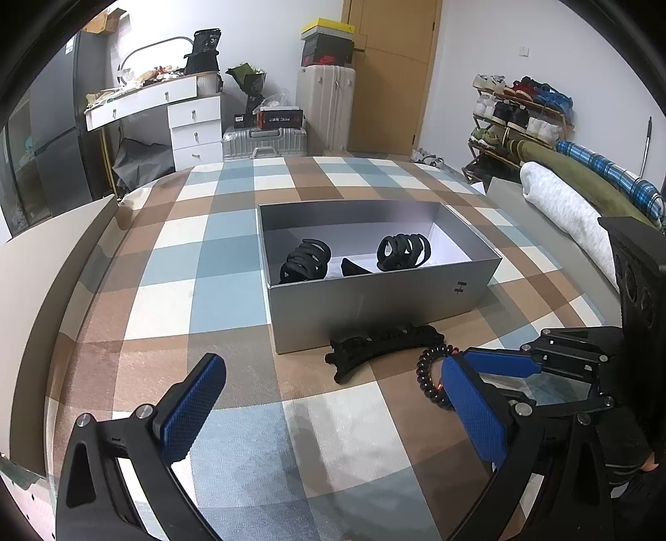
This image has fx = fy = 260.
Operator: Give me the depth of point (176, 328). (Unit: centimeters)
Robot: 17.4 cm.
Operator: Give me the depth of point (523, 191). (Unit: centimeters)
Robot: 39.3 cm.
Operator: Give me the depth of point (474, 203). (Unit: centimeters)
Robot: 43.9 cm.
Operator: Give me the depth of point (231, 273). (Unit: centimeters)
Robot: 22.5 cm.
